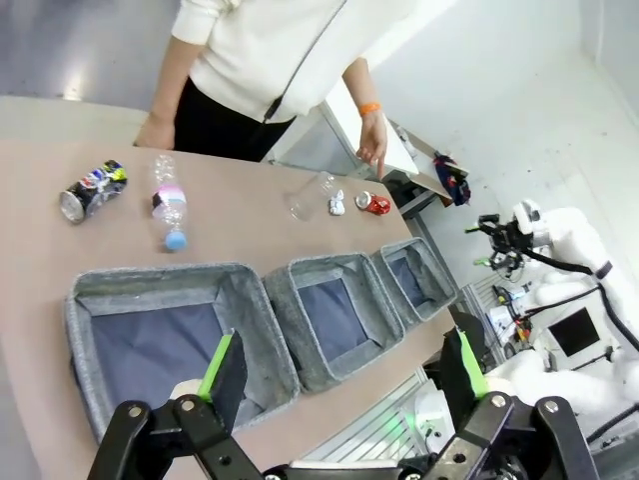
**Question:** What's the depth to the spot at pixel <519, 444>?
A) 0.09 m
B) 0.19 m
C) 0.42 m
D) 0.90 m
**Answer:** A)

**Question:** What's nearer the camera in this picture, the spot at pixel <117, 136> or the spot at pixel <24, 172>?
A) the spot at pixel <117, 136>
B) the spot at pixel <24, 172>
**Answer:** B)

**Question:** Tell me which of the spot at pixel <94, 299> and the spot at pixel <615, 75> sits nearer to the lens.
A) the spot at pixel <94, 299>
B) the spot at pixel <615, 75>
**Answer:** A)

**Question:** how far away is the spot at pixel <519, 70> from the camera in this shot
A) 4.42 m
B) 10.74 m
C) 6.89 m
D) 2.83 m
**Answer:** D)

